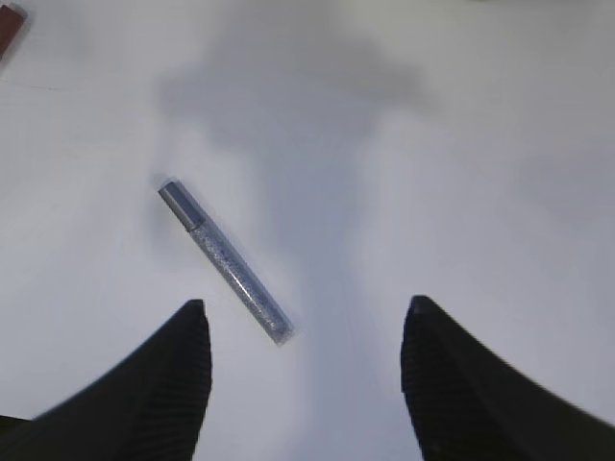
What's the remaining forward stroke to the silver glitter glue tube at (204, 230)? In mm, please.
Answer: 171 mm forward.
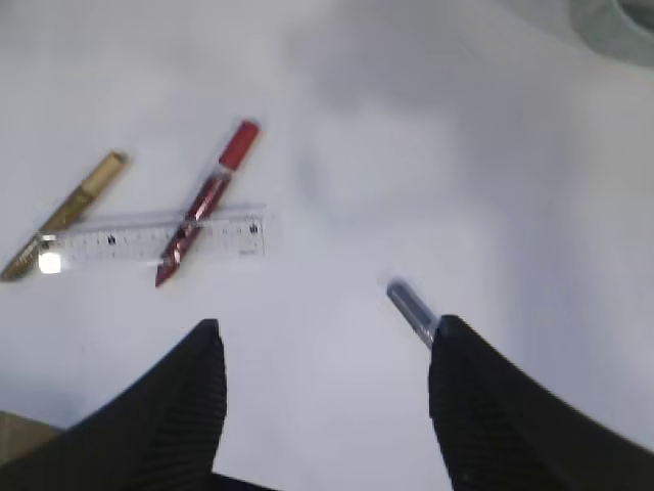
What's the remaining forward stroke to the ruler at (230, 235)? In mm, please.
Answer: 213 mm forward.
